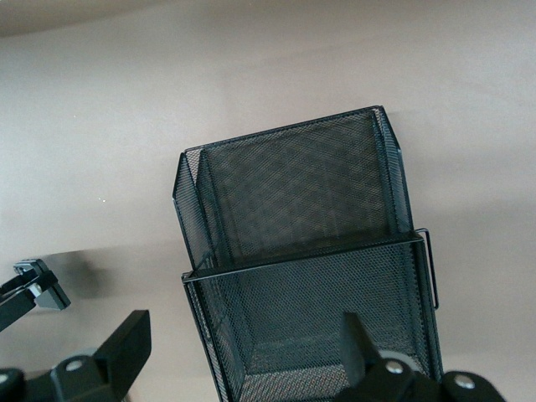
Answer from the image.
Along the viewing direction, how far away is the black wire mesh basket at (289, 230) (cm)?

47.6 centimetres

